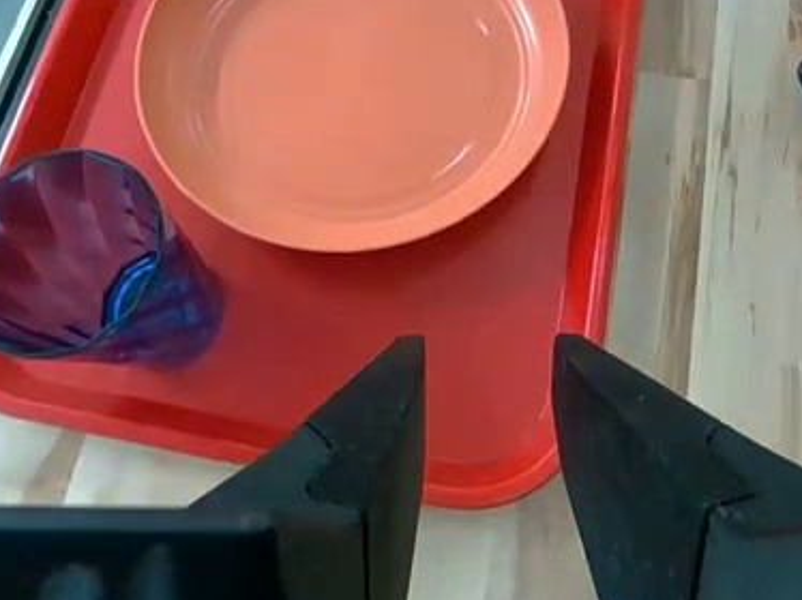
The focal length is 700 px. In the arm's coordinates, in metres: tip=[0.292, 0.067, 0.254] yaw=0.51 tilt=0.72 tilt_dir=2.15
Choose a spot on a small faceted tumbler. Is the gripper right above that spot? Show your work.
Small faceted tumbler: pixel (82, 283)
Where the gripper would land: (491, 473)
Error right in the image ~ -0.213 m
Error up in the image ~ 0.095 m
Image right, in the arm's axes = (cos(yaw), sin(yaw)) = (cos(0.51), sin(0.51)) = (0.873, 0.488)
Image up, in the arm's axes = (-sin(yaw), cos(yaw)) = (-0.488, 0.873)
Move = error right * image right + error up * image up = -0.213 * (0.873, 0.488) + 0.095 * (-0.488, 0.873) = (-0.232, -0.021) m
Target = tip + move = (0.292, 0.067) + (-0.232, -0.021) = (0.060, 0.046) m
Distance to move = sqrt((-0.232)**2 + (-0.021)**2) = 0.233 m
Lined up (within 0.02 m)? 0.233 >= 0.02, so no
